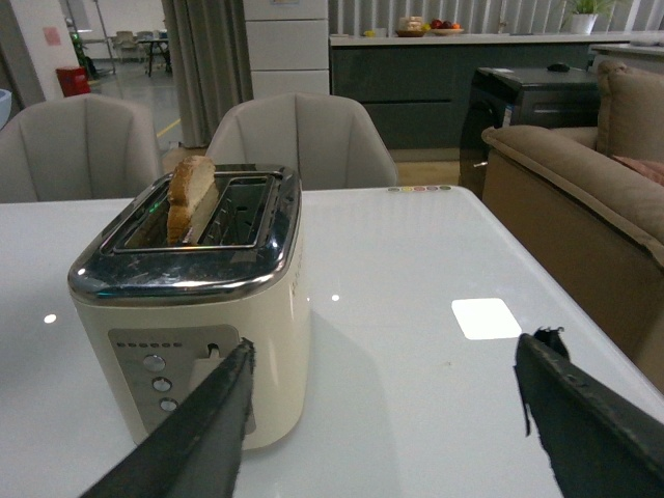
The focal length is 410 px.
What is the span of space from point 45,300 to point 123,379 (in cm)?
37.9

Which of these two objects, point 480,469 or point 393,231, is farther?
point 393,231

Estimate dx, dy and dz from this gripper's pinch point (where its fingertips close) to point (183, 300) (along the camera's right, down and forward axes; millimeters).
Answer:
(-97, 5, 146)

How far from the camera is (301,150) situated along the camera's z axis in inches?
41.61

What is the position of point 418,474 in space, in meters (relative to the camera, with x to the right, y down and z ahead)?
(0.072, 0.185, 0.344)

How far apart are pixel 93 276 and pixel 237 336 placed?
0.321 ft

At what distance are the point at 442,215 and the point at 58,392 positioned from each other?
638 mm

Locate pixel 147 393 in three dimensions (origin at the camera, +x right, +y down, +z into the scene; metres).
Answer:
(-0.127, 0.096, 0.281)

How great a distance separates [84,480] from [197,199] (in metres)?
0.255

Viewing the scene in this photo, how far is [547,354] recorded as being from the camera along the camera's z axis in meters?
0.088

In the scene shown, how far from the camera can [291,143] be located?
1.054m

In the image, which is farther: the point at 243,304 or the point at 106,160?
the point at 106,160

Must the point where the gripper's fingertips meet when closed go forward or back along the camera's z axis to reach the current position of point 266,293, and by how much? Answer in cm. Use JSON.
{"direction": "forward", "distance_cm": 16.1}

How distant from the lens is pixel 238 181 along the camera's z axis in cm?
41.9

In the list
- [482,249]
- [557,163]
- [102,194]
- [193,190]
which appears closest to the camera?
[193,190]

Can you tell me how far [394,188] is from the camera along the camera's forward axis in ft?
2.891

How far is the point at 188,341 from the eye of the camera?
25.9 cm

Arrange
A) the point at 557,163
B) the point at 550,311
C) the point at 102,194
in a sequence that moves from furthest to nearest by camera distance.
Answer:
the point at 557,163 → the point at 102,194 → the point at 550,311

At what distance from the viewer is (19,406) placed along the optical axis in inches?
16.16

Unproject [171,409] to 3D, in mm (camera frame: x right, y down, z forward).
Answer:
(-114, 109, 289)

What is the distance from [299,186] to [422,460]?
0.899 feet

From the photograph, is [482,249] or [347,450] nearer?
[347,450]

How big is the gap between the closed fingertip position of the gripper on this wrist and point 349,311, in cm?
43.4

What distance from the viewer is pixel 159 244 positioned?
334 mm

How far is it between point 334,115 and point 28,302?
762 mm

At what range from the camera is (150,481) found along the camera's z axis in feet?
0.198

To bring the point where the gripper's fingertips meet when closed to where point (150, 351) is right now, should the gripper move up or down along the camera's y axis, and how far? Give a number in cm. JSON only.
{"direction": "down", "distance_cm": 3.9}
